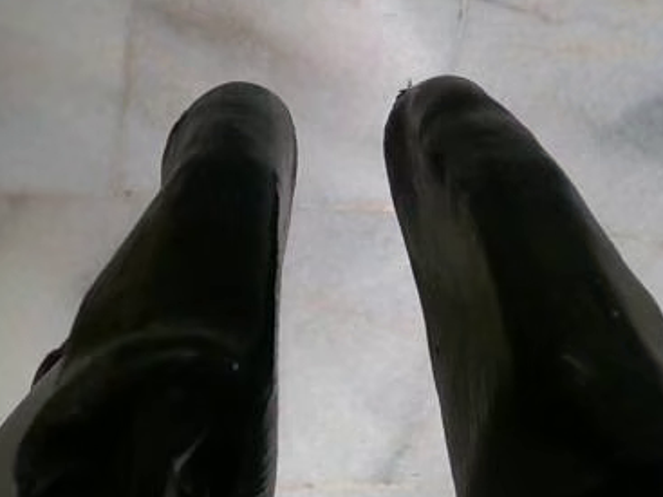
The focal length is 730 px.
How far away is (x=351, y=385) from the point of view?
0.657 meters

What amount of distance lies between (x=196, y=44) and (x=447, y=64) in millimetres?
219

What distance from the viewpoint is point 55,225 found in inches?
24.15

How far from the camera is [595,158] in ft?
2.133

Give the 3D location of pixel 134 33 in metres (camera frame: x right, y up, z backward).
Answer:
(-0.166, 0.183, -0.597)

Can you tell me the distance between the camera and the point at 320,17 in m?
0.609

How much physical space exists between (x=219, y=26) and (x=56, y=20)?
5.33 inches

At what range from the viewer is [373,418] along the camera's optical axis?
0.663 meters

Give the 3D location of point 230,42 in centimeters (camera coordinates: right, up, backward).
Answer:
(-8.6, 17.7, -60.6)

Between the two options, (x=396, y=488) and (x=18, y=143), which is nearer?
(x=18, y=143)

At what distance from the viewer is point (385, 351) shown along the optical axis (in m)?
0.655

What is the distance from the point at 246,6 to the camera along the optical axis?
1.976 feet

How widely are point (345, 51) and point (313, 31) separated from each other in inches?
1.29

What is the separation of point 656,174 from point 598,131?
6.9 cm

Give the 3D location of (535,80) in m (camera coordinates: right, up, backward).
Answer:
(0.182, 0.151, -0.634)

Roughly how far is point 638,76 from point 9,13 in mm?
551

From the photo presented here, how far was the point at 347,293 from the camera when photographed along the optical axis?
64.5 centimetres

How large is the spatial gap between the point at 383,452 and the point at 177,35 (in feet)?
1.353

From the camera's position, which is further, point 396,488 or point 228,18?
point 396,488

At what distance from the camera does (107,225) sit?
0.618 m
